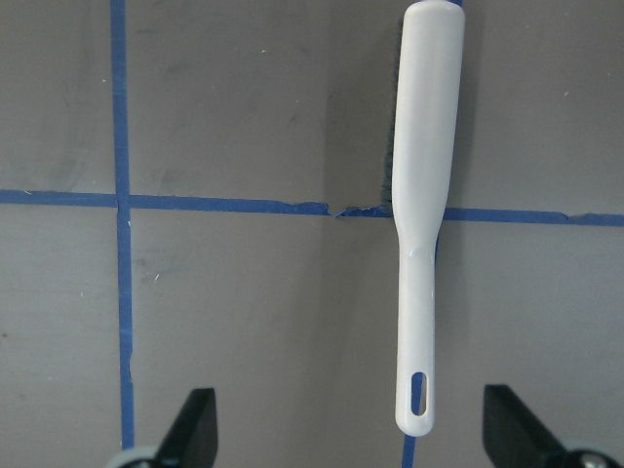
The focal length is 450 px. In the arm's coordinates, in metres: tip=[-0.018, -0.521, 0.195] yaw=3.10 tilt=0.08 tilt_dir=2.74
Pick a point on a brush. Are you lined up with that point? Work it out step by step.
Brush: pixel (414, 187)
Going straight down, the gripper lands at: (312, 276)
Offset right in the image ≈ 0.065 m
Offset up in the image ≈ 0.069 m
Image right, in the arm's axes = (cos(yaw), sin(yaw)) = (cos(3.10), sin(3.10)) = (-0.999, 0.042)
Image up, in the arm's axes = (-sin(yaw), cos(yaw)) = (-0.042, -0.999)
Move = offset right * image right + offset up * image up = 0.065 * (-0.999, 0.042) + 0.069 * (-0.042, -0.999) = (-0.068, -0.066) m
New position = tip + move = (-0.018, -0.521) + (-0.068, -0.066) = (-0.086, -0.587) m
Distance to move = sqrt((-0.068)^2 + (-0.066)^2) = 0.095 m
Lined up (within 0.02 m)? 0.095 >= 0.02, so no
